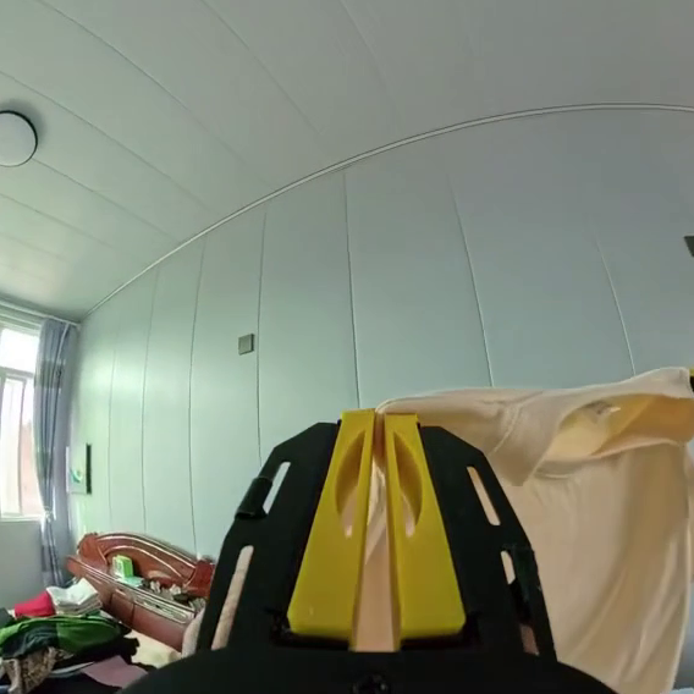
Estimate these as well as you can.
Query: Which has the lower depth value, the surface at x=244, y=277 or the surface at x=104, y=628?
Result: surface at x=104, y=628
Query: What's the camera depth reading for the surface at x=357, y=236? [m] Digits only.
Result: 2.11
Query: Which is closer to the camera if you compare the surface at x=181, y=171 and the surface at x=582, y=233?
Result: surface at x=582, y=233
